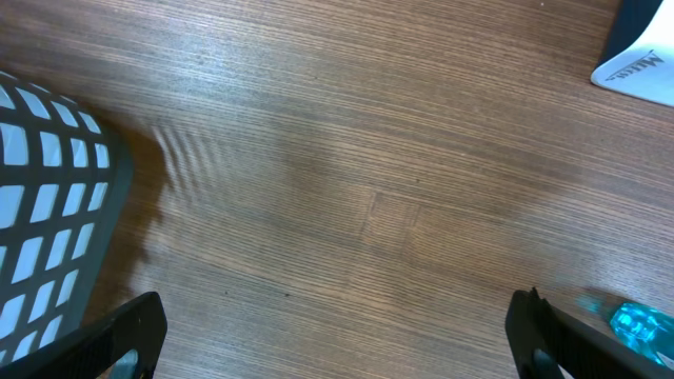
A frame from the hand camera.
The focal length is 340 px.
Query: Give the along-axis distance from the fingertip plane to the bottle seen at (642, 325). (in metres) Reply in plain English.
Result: The approach-axis offset between the TCP and the bottle seen at (642, 325) is 0.108 metres.
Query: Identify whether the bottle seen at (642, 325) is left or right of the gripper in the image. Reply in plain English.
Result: Relative to the end effector, the bottle seen at (642, 325) falls on the right.
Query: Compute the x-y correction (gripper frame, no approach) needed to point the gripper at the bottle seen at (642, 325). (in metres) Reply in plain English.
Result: To line the gripper up with the bottle seen at (642, 325) in its own frame, it should move 0.224 metres right and 0.126 metres down.
